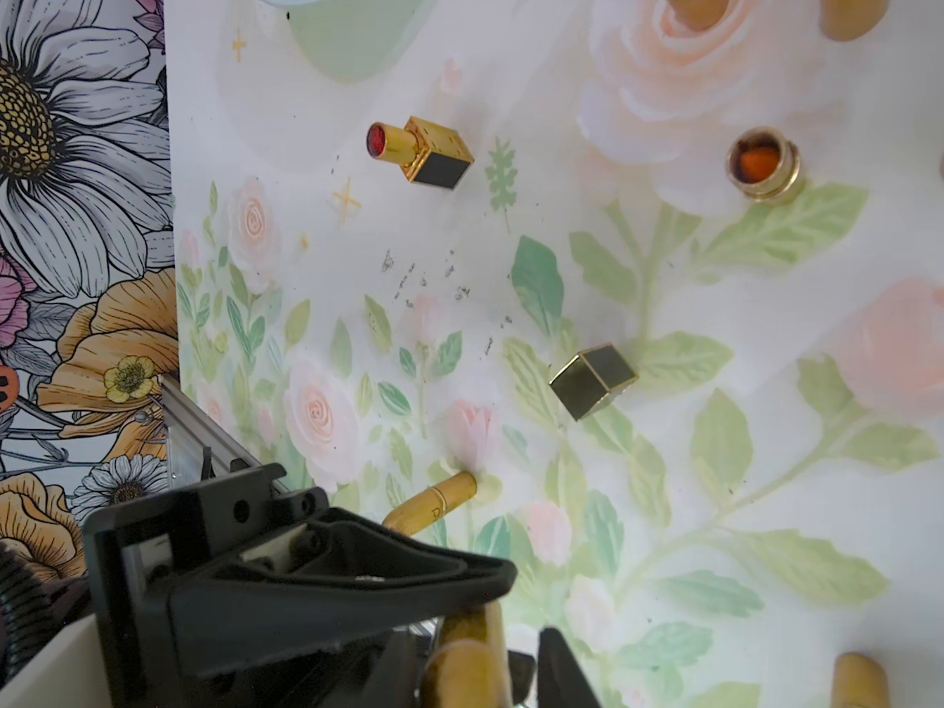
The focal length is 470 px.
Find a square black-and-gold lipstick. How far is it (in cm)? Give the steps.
Pixel: (418, 152)
Opposite edges: (367, 133), (467, 168)
Size in the image = √((467 - 367)² + (168 - 133)²) = 106 px
Actual size ≈ 5.9 cm
Depth = focal length · actual size / size in the image = 470 · 5.9 / 106 = 26.2 cm
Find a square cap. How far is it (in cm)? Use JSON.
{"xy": [593, 381], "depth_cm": 21.7}
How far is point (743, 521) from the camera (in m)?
0.221
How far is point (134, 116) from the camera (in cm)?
53.2
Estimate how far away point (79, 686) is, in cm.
11.6
